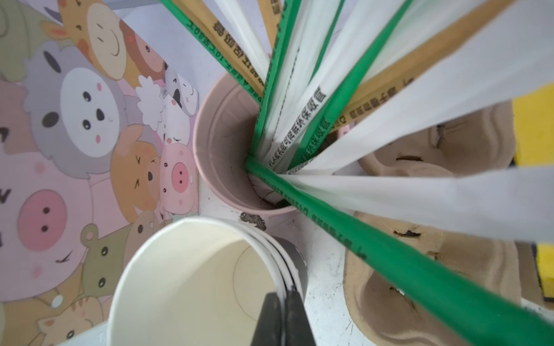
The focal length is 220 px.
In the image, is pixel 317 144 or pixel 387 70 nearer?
pixel 387 70

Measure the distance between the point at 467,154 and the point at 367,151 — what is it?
0.138m

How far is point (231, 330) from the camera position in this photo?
15.3 centimetres

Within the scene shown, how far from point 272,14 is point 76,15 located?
0.117m

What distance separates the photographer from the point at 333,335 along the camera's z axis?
8.35 inches

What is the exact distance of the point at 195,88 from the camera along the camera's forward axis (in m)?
0.289

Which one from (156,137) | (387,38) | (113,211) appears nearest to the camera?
(387,38)

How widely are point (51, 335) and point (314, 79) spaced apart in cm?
17.3

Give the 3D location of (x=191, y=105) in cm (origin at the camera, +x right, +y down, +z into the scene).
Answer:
(-9.8, -7.3, 25.9)

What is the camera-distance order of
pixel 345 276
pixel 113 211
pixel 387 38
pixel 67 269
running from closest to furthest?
1. pixel 387 38
2. pixel 67 269
3. pixel 113 211
4. pixel 345 276

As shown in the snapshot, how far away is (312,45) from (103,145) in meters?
0.131

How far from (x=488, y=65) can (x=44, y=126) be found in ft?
0.532

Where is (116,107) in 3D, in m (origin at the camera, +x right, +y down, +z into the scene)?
(-0.106, -0.041, 0.149)

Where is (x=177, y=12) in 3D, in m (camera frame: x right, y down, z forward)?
(-0.050, -0.075, 0.113)

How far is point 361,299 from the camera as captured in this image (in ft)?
0.529

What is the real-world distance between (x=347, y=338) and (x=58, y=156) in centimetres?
25.3

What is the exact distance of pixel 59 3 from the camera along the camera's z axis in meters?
0.124

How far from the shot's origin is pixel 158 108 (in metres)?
0.198

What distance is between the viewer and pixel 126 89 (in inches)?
6.33

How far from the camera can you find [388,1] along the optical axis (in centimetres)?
6.2

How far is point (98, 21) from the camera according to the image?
149mm

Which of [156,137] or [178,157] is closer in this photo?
[156,137]

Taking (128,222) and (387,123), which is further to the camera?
(128,222)
